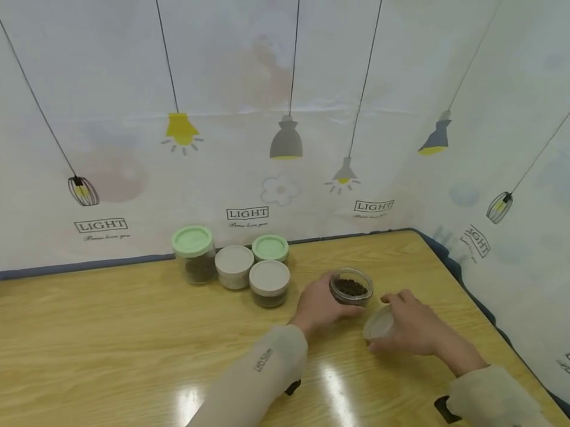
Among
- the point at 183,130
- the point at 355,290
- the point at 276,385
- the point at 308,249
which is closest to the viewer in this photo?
the point at 276,385

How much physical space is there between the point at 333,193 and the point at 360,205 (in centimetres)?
7.8

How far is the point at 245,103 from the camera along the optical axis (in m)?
0.495

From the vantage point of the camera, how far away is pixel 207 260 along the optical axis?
0.604m

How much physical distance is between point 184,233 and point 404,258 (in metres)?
0.495

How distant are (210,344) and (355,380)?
0.260 meters

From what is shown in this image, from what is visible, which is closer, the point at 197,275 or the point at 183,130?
the point at 183,130

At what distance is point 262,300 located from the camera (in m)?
0.598

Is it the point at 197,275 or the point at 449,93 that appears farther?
the point at 197,275

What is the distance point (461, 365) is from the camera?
368 mm

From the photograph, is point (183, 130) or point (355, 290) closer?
point (183, 130)

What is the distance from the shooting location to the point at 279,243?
0.640m

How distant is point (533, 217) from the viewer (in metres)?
0.486

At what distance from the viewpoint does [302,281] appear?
2.081 feet

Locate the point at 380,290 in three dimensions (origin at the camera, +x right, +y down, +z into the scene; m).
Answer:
(0.200, 0.181, 0.631)

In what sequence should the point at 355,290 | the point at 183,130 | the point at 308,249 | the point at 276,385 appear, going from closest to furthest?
the point at 276,385, the point at 183,130, the point at 355,290, the point at 308,249

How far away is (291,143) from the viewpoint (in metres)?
0.563

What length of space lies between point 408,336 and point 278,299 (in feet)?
0.827

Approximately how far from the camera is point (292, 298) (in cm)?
60.1

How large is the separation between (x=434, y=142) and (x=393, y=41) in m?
0.225

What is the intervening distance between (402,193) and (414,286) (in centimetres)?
22.4

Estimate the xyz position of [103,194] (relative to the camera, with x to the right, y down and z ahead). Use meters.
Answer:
(-0.337, -0.039, 0.544)

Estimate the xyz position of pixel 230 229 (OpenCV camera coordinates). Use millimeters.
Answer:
(-122, 39, 660)
